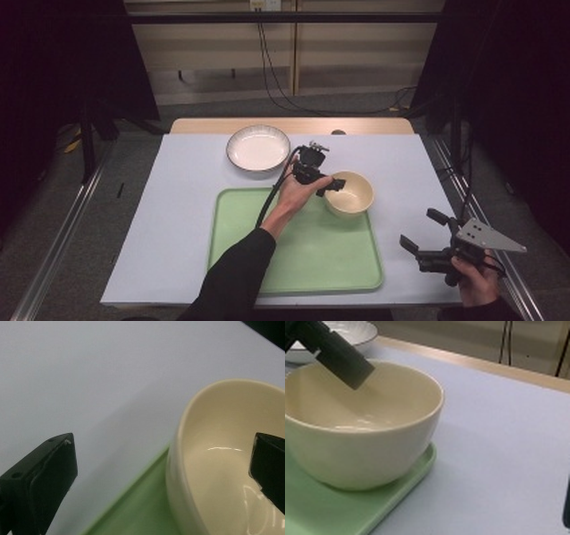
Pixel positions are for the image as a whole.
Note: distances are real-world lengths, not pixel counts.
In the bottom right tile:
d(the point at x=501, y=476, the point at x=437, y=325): 1487 mm.
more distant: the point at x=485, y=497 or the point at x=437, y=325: The point at x=437, y=325.
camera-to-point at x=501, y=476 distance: 291 mm.
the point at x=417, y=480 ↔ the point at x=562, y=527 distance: 98 mm.
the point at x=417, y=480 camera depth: 256 mm.
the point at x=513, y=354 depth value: 1597 mm.
